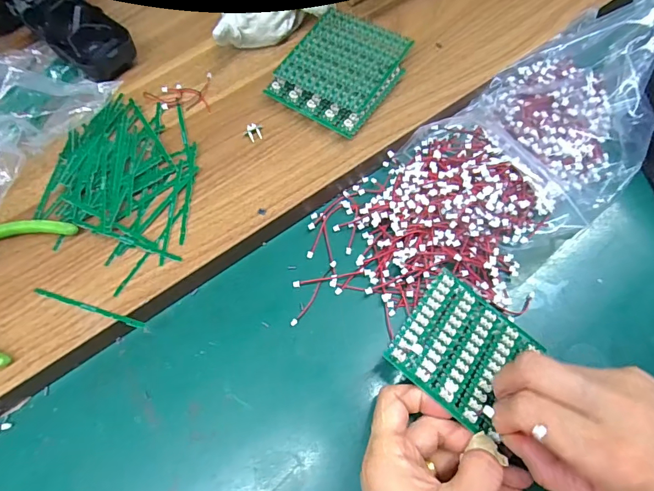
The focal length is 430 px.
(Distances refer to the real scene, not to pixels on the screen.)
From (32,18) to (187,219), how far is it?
0.851 feet

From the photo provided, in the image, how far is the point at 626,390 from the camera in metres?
0.20

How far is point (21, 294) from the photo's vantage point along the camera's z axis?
0.31 meters

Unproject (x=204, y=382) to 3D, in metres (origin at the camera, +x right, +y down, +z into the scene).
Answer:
(-0.086, 0.096, 0.301)

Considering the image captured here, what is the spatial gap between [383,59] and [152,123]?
19.6 cm

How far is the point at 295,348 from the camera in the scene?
0.31m

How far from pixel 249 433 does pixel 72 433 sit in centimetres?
12.3

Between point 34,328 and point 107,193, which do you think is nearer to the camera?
point 34,328

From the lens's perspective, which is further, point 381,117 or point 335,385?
point 381,117

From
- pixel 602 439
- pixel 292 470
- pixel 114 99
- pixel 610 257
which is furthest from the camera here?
pixel 114 99

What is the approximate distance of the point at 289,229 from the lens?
34.2 centimetres

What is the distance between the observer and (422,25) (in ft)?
1.27

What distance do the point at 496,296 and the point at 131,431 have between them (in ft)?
0.89

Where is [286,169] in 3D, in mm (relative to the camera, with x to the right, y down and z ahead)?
(-31, -59, 335)

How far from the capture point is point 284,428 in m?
0.29

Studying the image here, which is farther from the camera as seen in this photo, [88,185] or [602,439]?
[88,185]

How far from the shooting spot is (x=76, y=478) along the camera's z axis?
284mm

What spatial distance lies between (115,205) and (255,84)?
0.15 meters

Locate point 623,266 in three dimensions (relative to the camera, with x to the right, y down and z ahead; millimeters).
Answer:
(218, 16, 316)

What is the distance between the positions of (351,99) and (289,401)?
8.95 inches

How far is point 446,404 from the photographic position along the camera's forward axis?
25.2 cm

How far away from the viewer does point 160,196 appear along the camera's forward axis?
329mm

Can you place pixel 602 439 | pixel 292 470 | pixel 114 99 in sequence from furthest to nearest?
1. pixel 114 99
2. pixel 292 470
3. pixel 602 439
